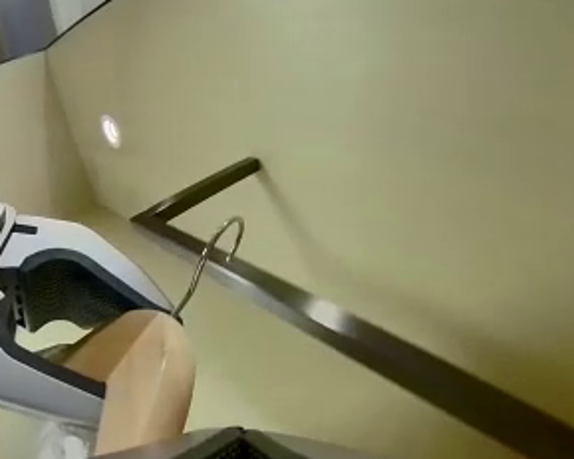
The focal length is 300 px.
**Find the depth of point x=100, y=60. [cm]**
54.9 centimeters

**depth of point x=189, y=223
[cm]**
63.6 centimeters

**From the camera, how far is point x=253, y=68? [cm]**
35.4 centimeters

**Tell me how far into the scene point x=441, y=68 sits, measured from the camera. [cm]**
23.8 centimeters

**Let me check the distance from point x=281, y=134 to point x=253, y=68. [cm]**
8.8 centimeters

